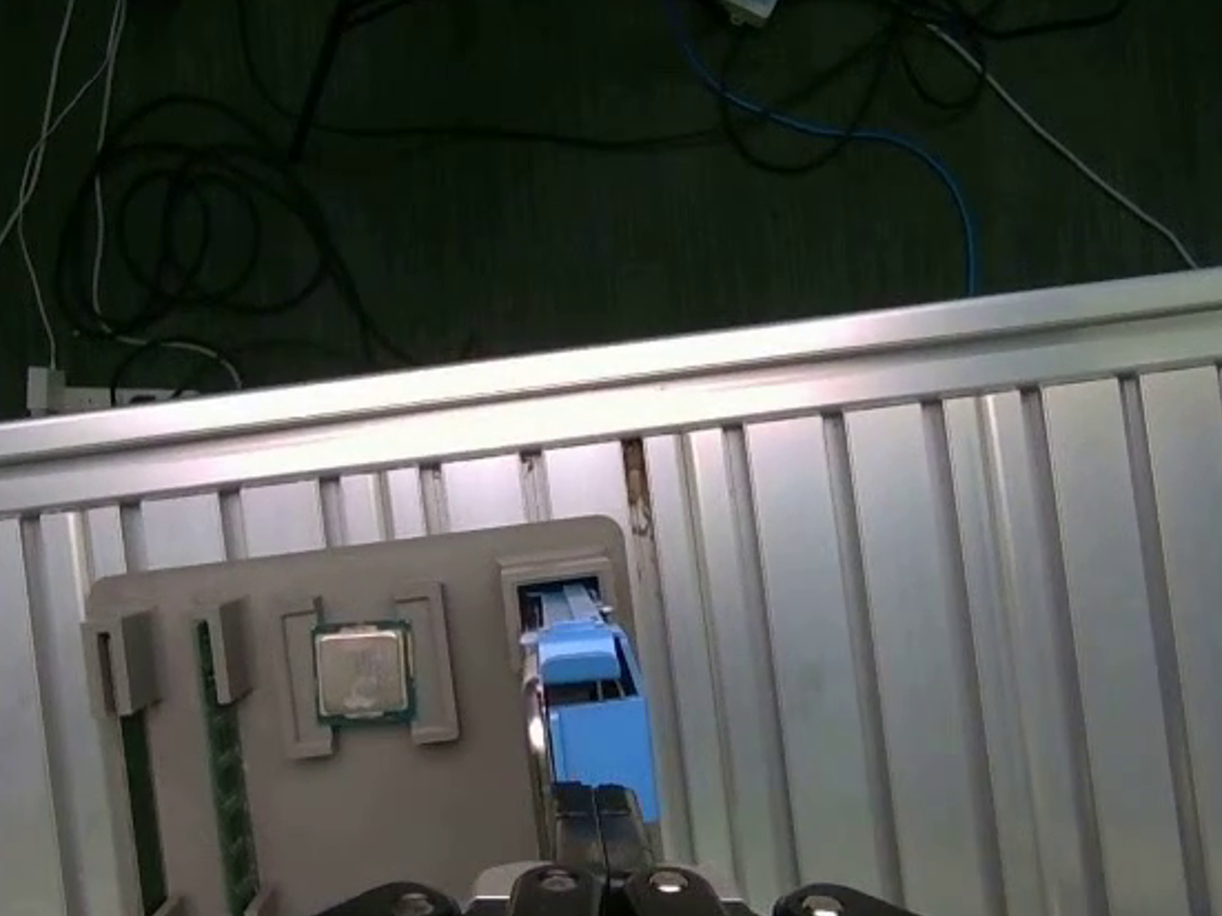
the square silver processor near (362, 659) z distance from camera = 0.324 m
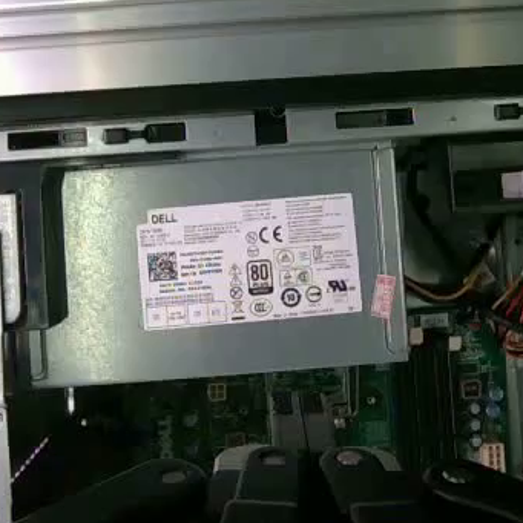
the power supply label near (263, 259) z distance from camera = 0.215 m
